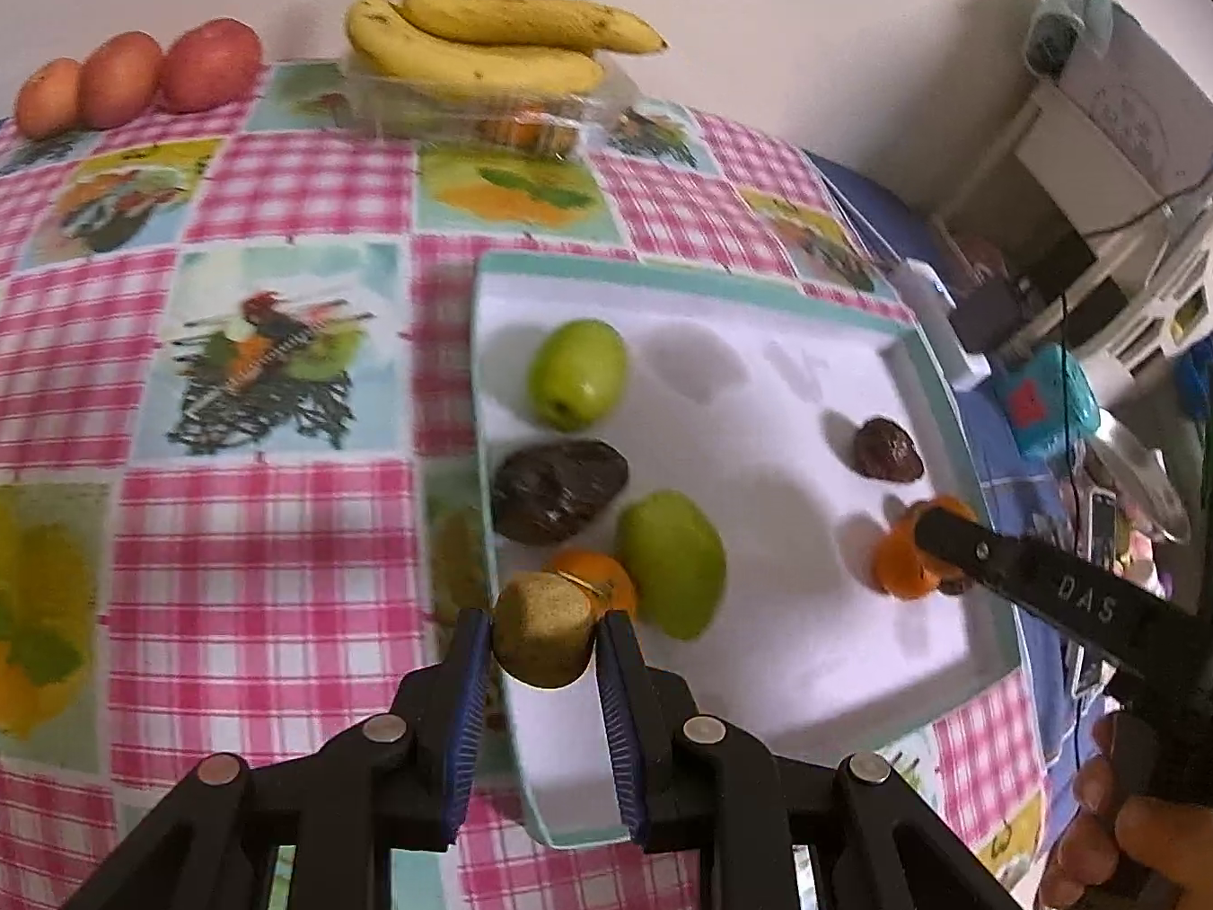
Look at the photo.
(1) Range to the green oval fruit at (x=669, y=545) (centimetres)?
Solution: Roughly 18.2 cm from the viewpoint.
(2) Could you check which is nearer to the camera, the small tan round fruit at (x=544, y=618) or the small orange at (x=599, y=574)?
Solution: The small tan round fruit, I think.
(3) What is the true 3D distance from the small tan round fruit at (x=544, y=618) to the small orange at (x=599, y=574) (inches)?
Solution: Close to 2.8 in.
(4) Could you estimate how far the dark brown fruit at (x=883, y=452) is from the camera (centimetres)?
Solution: Somewhere near 24.5 cm.
